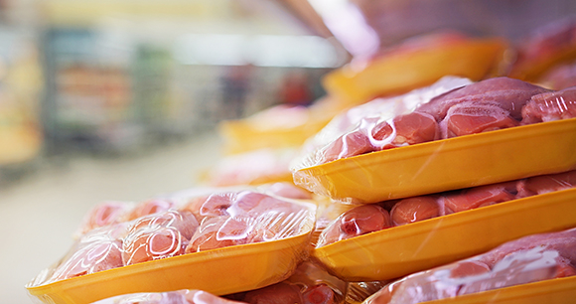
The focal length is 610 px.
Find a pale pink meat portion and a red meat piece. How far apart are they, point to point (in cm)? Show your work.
Pale pink meat portion: pixel (485, 93), depth ≈ 40.9 cm
Red meat piece: pixel (475, 119), depth ≈ 39.2 cm
Offset across the image ≈ 2.2 cm
Depth offset = 40.9 - 39.2 = 1.7 cm
Distance = sqrt(offset across the image^2 + depth offset^2) = sqrt(2.2^2 + 1.7^2) = 2.8 cm
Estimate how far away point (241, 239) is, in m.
0.394
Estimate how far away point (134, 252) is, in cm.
39.0
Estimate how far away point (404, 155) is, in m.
0.392
